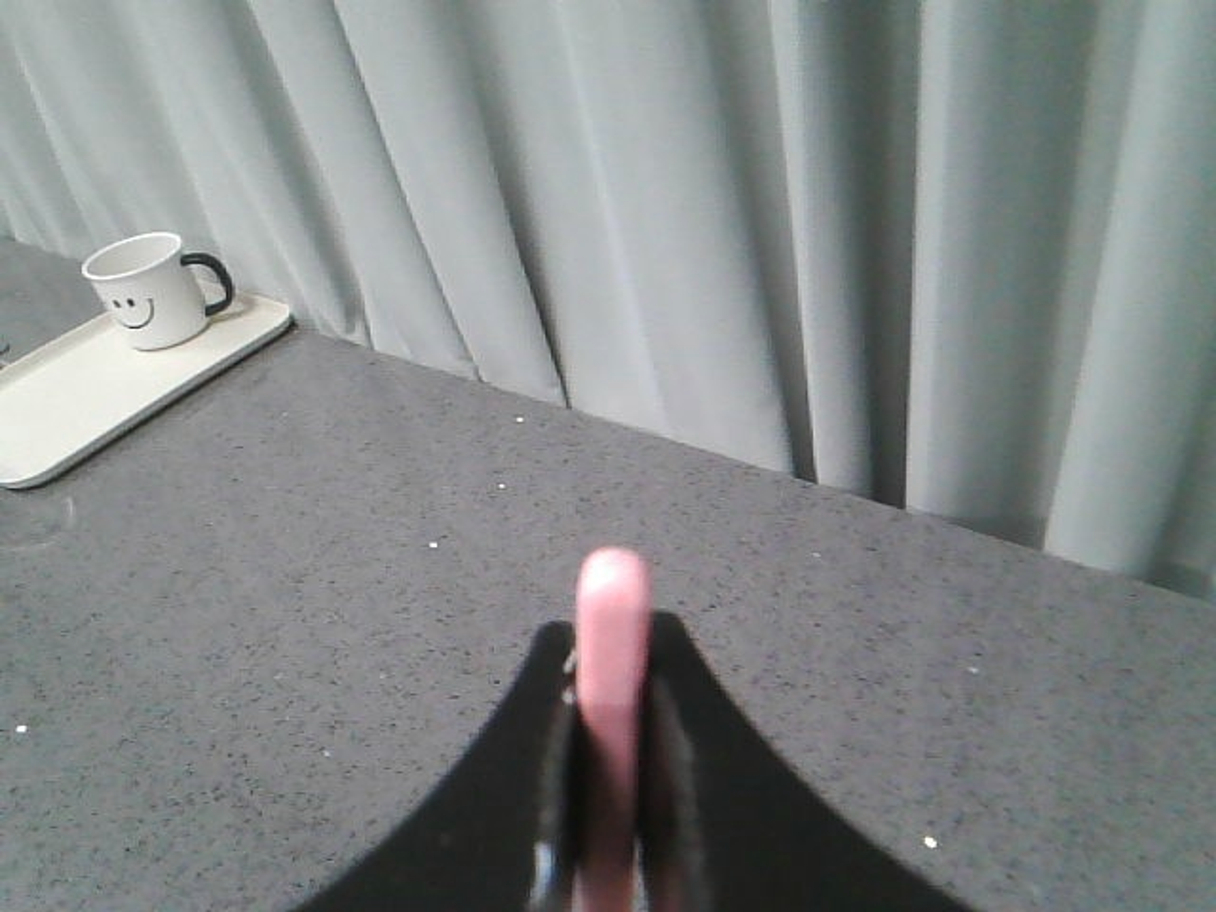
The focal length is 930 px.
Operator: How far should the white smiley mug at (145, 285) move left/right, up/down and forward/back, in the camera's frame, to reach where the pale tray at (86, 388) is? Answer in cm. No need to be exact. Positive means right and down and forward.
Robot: -6, 10, 1
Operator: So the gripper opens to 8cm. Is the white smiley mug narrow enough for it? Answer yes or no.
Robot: No
